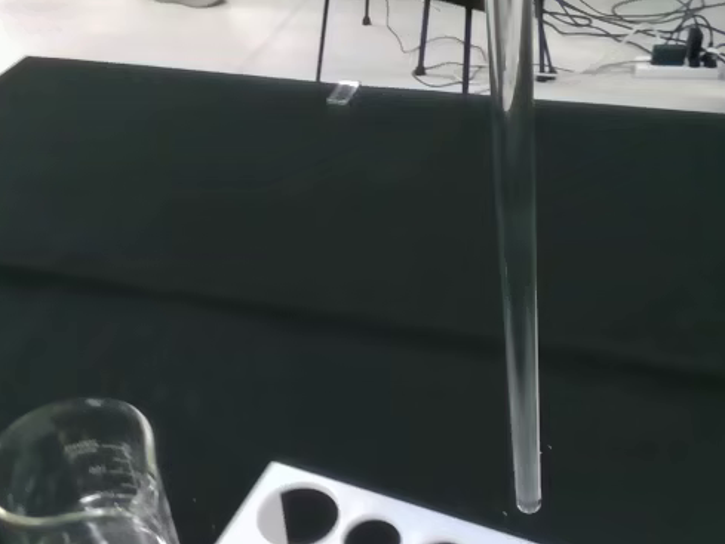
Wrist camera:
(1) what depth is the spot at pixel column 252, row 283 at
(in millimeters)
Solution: 613 mm
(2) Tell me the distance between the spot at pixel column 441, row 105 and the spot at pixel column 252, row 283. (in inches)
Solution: 11.5 in
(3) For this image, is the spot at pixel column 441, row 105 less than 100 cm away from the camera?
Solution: yes
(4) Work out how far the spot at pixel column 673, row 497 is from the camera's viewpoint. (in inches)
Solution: 17.9 in
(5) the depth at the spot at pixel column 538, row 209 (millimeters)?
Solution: 674 mm
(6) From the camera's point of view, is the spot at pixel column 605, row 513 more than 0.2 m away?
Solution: yes
